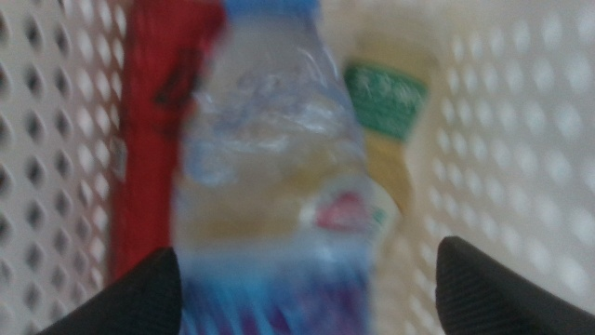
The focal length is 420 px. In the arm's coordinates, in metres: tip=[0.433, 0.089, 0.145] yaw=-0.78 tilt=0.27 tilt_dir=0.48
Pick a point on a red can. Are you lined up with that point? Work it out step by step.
Red can: pixel (154, 140)
Spot straight below the gripper: (293, 214)
Gap right in the picture ≈ -0.068 m
Gap up in the picture ≈ 0.036 m
Picture right, in the arm's axes = (cos(yaw), sin(yaw)) = (cos(-0.78), sin(-0.78)) = (0.711, -0.703)
Picture up, in the arm's axes = (-sin(yaw), cos(yaw)) = (0.703, 0.711)
Move = gap right × picture right + gap up × picture up = -0.068 × (0.711, -0.703) + 0.036 × (0.703, 0.711) = (-0.023, 0.073) m
New position = tip + move = (0.433, 0.089) + (-0.023, 0.073) = (0.410, 0.162) m
Length of the move = √((-0.023)² + 0.073²) = 0.077 m
Lined up (within 0.02 m)? 0.077 ≥ 0.02, so no
